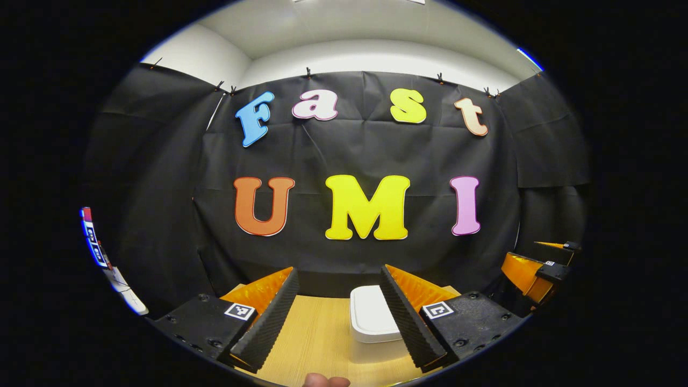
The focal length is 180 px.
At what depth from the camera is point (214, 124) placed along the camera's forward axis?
69.1 cm

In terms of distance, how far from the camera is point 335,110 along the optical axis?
0.703m

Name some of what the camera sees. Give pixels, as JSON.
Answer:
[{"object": "pale wooden desktop", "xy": [316, 338]}, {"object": "small white rounded-rectangular plastic bin", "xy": [371, 322]}]

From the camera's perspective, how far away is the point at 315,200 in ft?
2.172

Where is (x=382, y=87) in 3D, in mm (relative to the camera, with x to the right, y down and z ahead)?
(205, -643, 708)

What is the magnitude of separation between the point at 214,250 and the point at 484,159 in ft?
4.563

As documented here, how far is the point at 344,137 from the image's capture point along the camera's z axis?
683 millimetres

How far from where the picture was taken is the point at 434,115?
2.202 ft

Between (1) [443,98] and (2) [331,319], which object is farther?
(1) [443,98]

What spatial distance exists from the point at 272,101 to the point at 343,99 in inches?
14.79

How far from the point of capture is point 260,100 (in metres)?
0.716

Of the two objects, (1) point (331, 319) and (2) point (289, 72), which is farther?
(2) point (289, 72)

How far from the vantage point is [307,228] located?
2.143 ft

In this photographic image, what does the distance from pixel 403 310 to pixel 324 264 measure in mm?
624

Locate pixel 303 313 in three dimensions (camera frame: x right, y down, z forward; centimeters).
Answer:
(-14.7, 49.8, 49.4)

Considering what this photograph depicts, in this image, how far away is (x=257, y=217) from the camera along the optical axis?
66.6 cm

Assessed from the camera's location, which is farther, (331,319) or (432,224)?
(432,224)

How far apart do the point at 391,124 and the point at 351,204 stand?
441 mm
